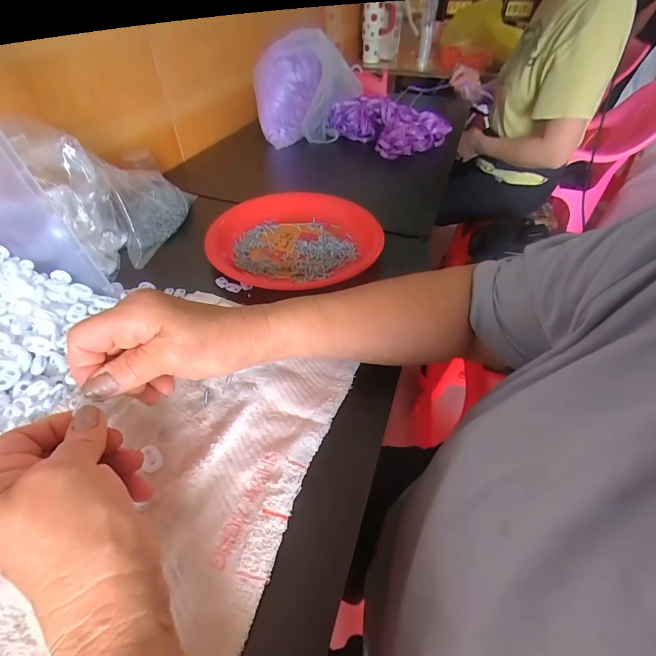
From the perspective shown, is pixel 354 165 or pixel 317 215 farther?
pixel 354 165

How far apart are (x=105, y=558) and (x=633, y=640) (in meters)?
0.217

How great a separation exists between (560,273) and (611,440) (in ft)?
0.411

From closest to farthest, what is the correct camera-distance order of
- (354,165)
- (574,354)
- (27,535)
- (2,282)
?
(27,535)
(574,354)
(2,282)
(354,165)

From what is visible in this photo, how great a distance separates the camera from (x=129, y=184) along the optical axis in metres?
0.441

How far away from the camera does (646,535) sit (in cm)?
14.5

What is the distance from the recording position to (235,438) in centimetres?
28.1

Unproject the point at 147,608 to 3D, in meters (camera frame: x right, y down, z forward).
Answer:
(-0.083, 0.130, 0.161)

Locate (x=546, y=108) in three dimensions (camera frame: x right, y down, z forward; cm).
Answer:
(55.2, -55.5, 88.3)

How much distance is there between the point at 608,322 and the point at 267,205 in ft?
1.482

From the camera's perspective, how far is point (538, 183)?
105.9 cm

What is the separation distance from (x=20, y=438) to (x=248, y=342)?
0.139 metres

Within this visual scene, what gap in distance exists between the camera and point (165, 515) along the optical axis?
24.4 centimetres

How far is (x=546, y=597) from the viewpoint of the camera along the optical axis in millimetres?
161

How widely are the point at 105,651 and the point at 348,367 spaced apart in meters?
0.243

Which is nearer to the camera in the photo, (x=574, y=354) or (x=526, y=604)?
(x=526, y=604)

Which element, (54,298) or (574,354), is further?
(54,298)

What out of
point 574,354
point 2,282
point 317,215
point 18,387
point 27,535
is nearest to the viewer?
point 27,535

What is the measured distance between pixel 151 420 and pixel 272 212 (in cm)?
35.4

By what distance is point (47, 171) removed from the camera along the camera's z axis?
0.376 m

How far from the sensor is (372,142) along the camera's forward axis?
0.803m

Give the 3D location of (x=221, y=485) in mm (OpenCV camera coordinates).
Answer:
(-79, 116, 258)

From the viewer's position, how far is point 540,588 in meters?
0.165
